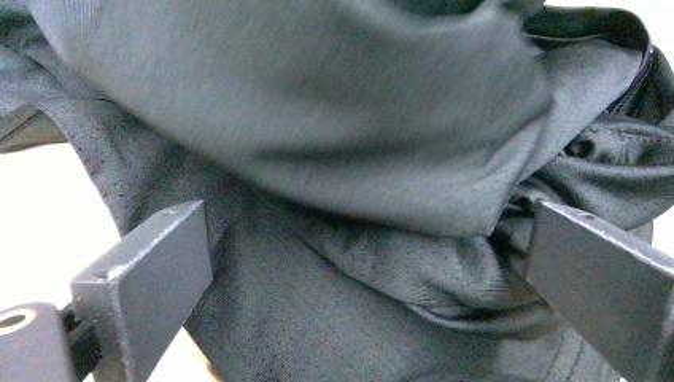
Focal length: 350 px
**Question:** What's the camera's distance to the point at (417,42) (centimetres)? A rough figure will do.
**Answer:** I'd say 8 cm.

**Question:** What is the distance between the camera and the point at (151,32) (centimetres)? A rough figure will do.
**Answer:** Roughly 8 cm.

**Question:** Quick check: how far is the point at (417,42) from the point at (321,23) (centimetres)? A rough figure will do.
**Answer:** Best guess: 2 cm.

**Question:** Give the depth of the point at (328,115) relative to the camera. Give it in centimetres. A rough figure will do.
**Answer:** Approximately 8 cm.

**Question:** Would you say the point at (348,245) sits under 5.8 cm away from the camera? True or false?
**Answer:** False

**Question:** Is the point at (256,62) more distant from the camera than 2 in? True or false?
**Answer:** True

